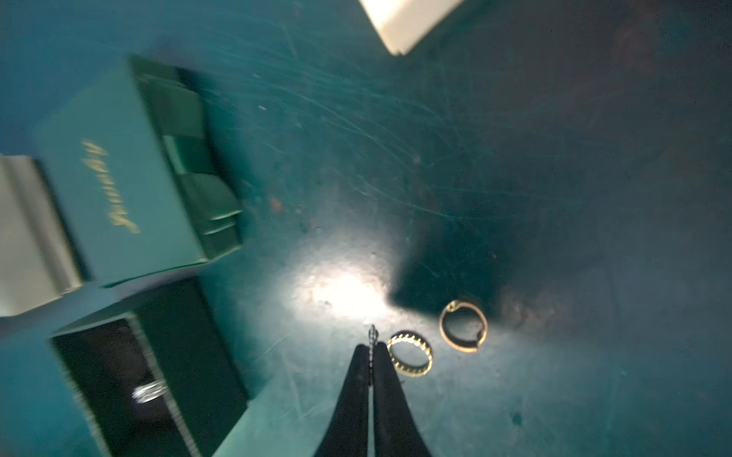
depth at the spot at (619, 182) = 8.1 centimetres
the spot at (486, 239) distance from viewpoint = 9.6 centimetres
the spot at (417, 67) depth value = 9.1 centimetres
depth of the spot at (206, 228) = 11.6 centimetres
